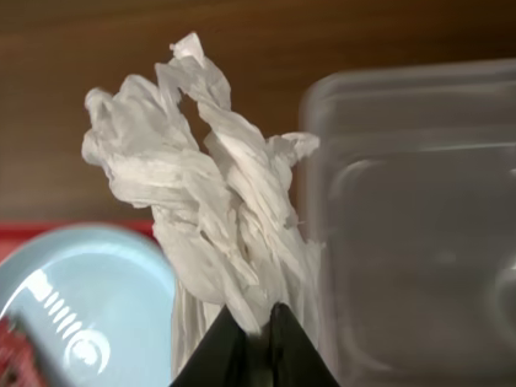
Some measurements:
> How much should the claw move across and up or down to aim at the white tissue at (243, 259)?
left 0.3 centimeters, then up 1.1 centimeters
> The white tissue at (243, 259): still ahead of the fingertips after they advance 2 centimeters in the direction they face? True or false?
false
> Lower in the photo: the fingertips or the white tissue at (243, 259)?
the fingertips
